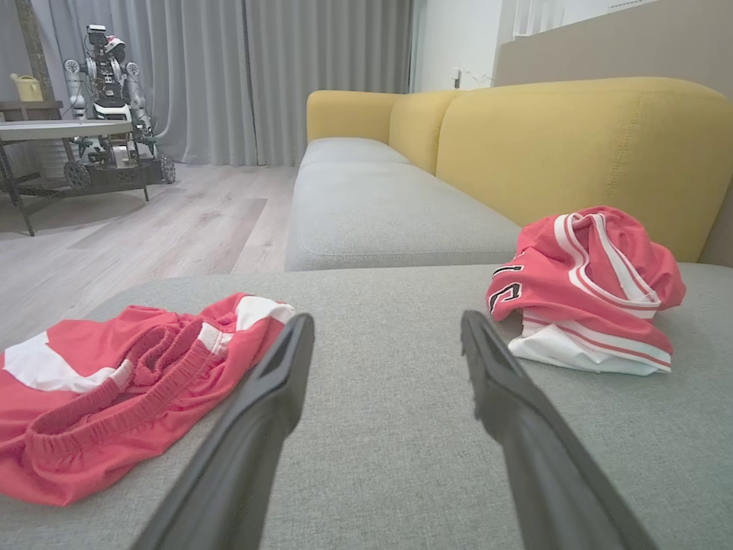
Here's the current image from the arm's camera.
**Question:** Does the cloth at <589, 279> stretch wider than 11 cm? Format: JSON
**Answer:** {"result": true}

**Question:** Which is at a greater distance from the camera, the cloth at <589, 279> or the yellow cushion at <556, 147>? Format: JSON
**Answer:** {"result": "yellow cushion"}

